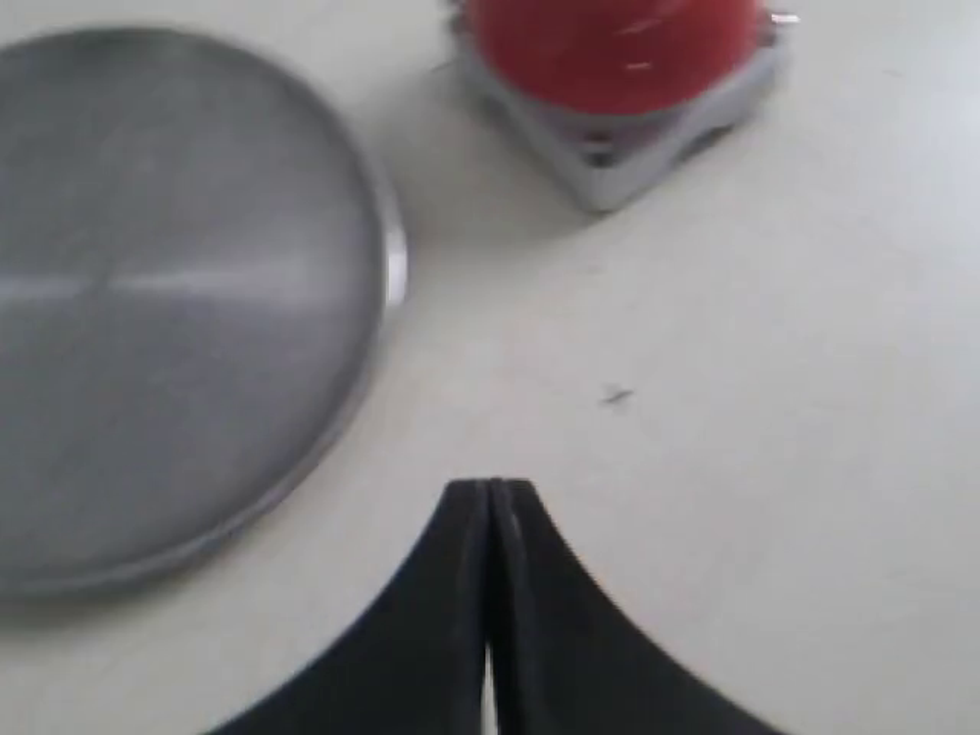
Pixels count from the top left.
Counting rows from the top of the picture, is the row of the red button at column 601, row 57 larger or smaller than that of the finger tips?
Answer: The row number is smaller for the red button at column 601, row 57.
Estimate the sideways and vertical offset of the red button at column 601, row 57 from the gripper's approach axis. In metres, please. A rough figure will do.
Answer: The sideways and vertical offset from the gripper's axis to the red button at column 601, row 57 is 0.03 m right and 0.07 m up.
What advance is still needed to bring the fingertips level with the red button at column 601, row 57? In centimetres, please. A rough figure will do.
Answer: Only counting the approach direction, the red button at column 601, row 57 is forward of the fingertip plane by 12 cm.
